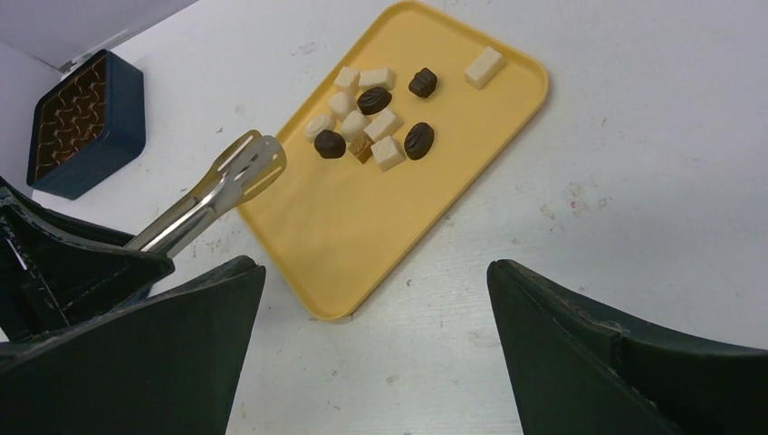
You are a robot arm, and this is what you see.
1. The chocolate @ column 374, row 99 is the target. Which way does the dark blue box @ column 89, row 127 have to move in the image to reach it, right or left? Return JSON.
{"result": "right"}
2. Getting the dark blue box @ column 89, row 127 to the yellow tray @ column 342, row 217 means moving it which way on screen, right or left? Return JSON.
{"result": "right"}
3. What camera-frame translation would place the cream cube @ column 388, row 154 exactly where the dark blue box @ column 89, row 127 is (left/right, up/down, forward/back)? [centimetres] Positive means left and up and forward. Return JSON.
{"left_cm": 45.0, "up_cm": 7.6, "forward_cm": 21.3}
4. Which way, up or down in the image, would the yellow tray @ column 342, row 217 have to slide to end up at the chocolate @ column 374, row 99? Return JSON.
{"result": "up"}
5. The yellow tray @ column 342, row 217 is staying where it is; to get the dark blue box @ column 89, row 127 there, must it go farther from the camera or closer to it? Return JSON.
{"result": "closer"}
6. Would a robot that picked up the chocolate @ column 374, row 99 and carried it to the dark blue box @ column 89, row 127 need to move it farther from the camera or closer to the camera? Return JSON.
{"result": "farther"}
